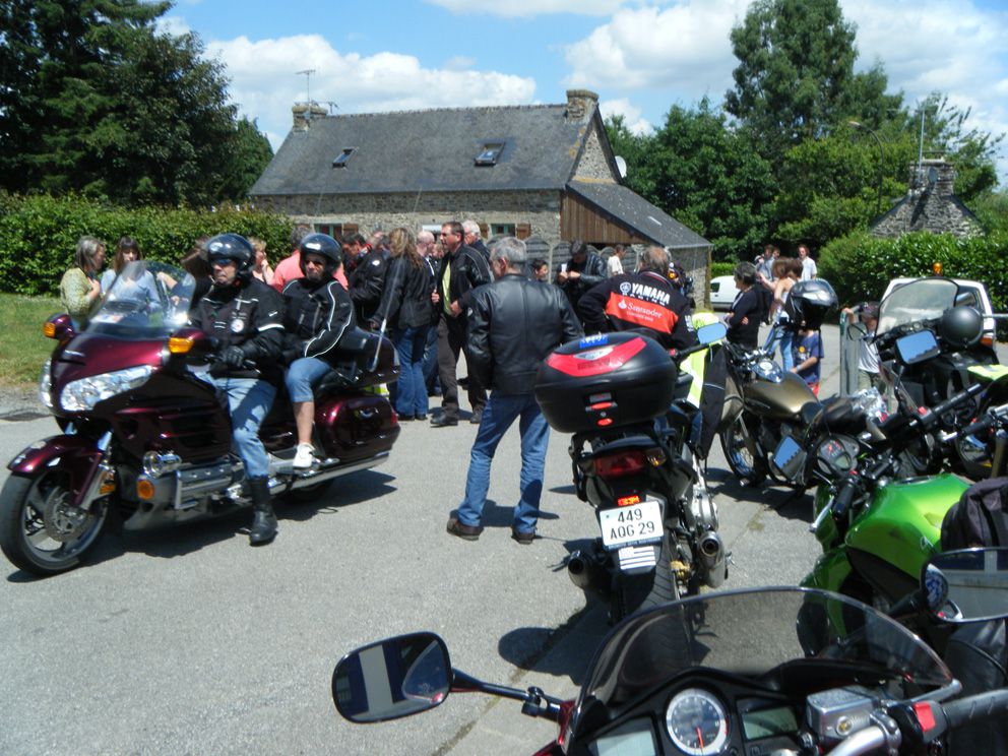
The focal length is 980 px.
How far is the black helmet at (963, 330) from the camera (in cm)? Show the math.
Edges: (937, 327), (983, 327)
Actual span ≈ 28.2 cm
Span in pixels = 983 − 937 = 46 px
Distance = focal length × actual span ÷ span in pixels = 980 × 28.2 ÷ 46 = 600.8 cm
